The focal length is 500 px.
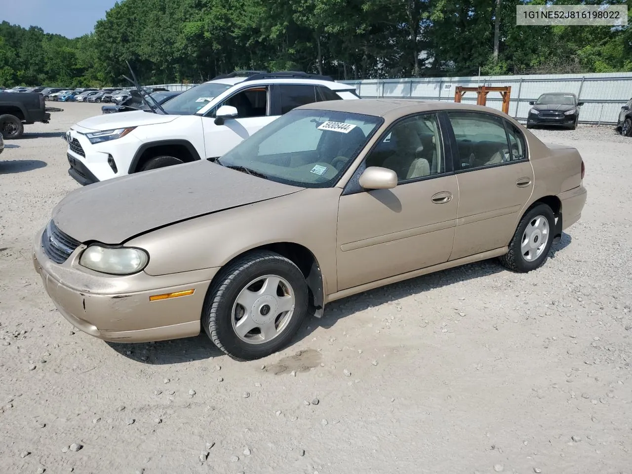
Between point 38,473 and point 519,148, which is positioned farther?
point 519,148

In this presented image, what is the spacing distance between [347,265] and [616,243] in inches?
160

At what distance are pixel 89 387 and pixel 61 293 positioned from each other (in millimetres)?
613

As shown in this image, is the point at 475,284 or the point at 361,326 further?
the point at 475,284

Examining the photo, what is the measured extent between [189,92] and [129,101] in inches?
524

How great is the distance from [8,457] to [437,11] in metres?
33.4

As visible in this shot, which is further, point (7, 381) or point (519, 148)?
point (519, 148)

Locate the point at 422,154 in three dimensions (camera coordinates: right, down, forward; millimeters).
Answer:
(873, -674, 4090)

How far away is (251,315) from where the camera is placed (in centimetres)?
329

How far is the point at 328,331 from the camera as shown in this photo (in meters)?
3.84

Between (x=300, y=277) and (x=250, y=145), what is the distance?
1.56 m

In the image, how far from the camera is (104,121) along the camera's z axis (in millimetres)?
7000

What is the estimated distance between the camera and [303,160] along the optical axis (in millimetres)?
3975

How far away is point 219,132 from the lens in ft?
24.0

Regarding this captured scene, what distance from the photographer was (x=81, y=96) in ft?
186

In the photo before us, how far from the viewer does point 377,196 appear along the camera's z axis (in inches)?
145

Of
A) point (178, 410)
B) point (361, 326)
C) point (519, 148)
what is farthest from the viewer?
point (519, 148)

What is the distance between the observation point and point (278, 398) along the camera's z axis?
3.03 meters

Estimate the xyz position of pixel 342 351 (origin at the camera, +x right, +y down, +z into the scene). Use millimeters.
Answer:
(192, 817, 3562)

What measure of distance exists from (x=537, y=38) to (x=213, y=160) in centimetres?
3552

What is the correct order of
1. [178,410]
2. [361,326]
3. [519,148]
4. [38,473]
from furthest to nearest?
[519,148], [361,326], [178,410], [38,473]

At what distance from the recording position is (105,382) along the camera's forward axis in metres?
3.15

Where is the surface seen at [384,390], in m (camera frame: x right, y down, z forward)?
(0.43, 0.96, 3.12)
